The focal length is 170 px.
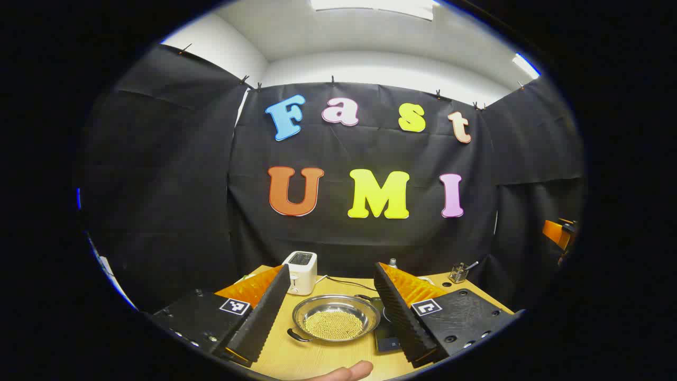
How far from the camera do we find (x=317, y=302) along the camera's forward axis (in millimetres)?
450

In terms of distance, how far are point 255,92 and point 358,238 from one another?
4.308 ft

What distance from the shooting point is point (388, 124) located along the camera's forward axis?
936 mm

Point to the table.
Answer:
[317, 357]

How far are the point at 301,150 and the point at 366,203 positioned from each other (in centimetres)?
50.0

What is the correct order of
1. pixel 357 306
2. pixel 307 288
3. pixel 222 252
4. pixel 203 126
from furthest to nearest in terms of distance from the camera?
pixel 222 252
pixel 203 126
pixel 307 288
pixel 357 306

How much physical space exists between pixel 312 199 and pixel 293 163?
0.256m

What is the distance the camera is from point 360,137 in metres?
0.935

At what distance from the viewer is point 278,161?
0.913 metres

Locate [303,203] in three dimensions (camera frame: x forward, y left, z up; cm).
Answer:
(90.3, 18.6, -6.2)

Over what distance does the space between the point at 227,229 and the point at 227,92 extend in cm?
97.1

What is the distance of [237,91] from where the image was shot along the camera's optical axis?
0.783 m

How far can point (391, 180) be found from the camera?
0.921 meters

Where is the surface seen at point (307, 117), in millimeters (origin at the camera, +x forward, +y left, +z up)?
(930, 190, 530)

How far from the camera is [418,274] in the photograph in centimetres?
84.3

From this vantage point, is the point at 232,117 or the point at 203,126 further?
the point at 232,117

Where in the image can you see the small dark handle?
(295,335)

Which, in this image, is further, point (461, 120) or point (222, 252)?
point (461, 120)

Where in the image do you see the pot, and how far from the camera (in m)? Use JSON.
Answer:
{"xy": [335, 316], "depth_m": 0.423}

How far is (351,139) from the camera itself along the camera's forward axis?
93.4 centimetres
